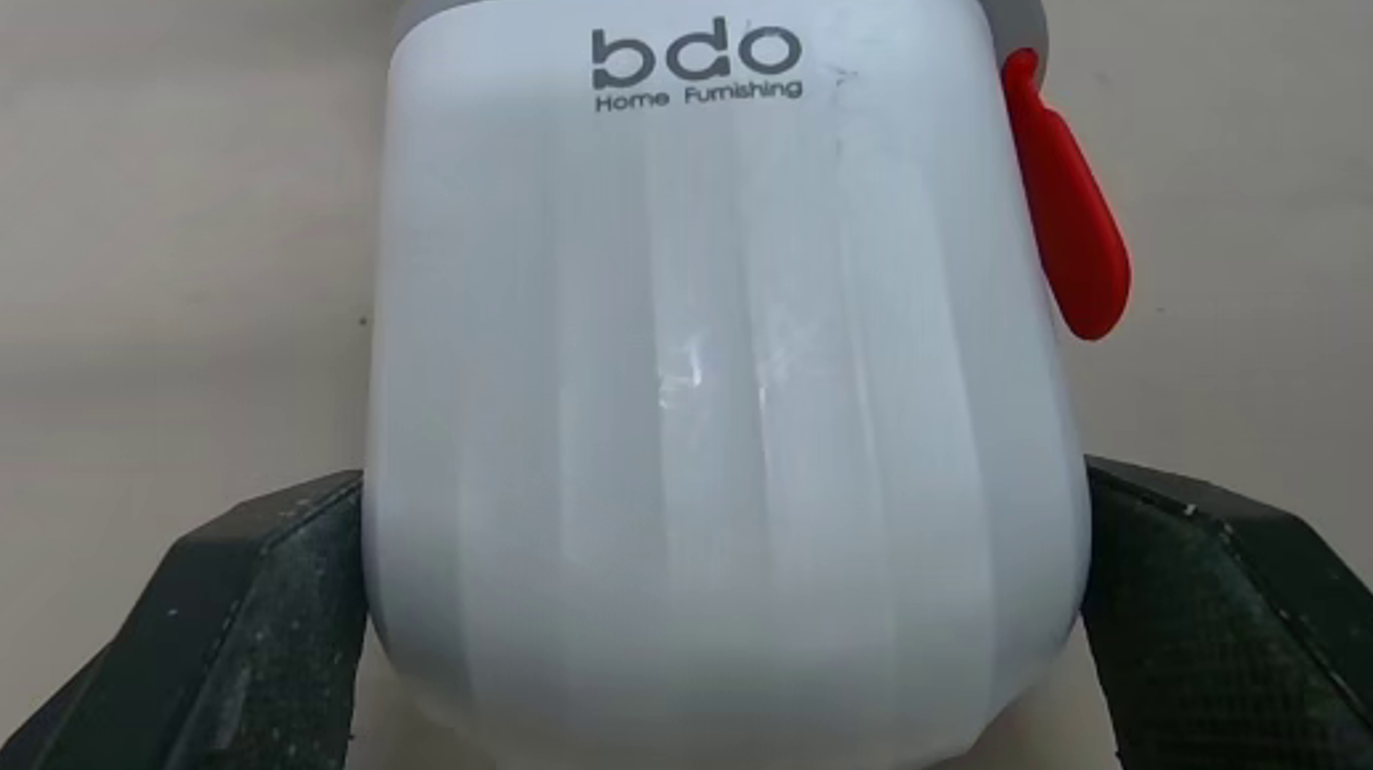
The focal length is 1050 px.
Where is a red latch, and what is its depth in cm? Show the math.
Position in the image: (1071, 221)
Edge pixels: (1006, 61), (1113, 327)
Span in pixels = √((1113 - 1006)² + (327 - 61)²) = 287 px
True span ≈ 3.0 cm
Depth = focal length · true span / span in pixels = 1050 · 3.0 / 287 = 11.0 cm
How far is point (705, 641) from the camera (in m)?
0.074
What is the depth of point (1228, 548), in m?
0.071
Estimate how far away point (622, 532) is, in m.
0.077
